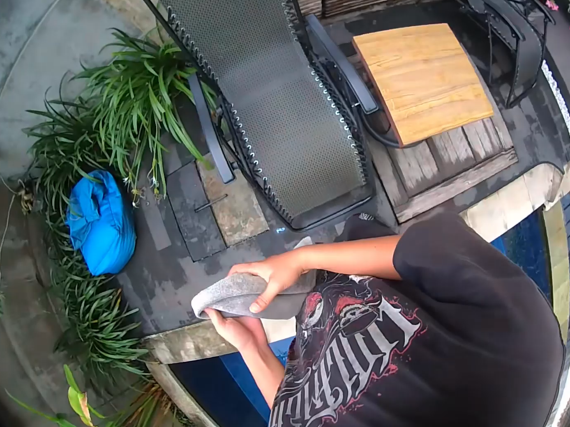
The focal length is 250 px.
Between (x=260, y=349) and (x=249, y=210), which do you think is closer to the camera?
(x=260, y=349)

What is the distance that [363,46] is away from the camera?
0.843 meters

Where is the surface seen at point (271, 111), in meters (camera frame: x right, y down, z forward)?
(-0.072, -0.457, 1.080)

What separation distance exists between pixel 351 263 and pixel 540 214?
7.501 ft

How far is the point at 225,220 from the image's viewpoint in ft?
5.155

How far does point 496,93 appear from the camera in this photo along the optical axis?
1168 mm

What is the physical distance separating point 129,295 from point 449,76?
251.9cm

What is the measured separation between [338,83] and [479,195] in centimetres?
113.5

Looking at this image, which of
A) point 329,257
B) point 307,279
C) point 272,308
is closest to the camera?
point 329,257

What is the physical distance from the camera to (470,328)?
0.410 feet

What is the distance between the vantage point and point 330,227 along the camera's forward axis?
1425 millimetres

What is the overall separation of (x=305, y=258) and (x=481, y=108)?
3.390ft

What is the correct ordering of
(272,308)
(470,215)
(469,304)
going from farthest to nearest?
1. (470,215)
2. (272,308)
3. (469,304)

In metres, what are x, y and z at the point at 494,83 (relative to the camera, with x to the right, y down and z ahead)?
(1.480, -0.948, 1.175)

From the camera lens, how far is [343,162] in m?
1.096

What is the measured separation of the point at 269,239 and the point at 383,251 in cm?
114.9

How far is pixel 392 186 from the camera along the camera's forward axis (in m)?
1.352

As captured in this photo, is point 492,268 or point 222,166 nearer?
point 492,268

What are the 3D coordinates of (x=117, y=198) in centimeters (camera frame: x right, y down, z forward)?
(-125.6, -9.1, 158.0)

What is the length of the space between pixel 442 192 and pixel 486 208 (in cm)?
38.9

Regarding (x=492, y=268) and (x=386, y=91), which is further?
(x=386, y=91)

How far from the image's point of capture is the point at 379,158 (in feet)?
4.433

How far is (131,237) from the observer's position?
161.3 centimetres
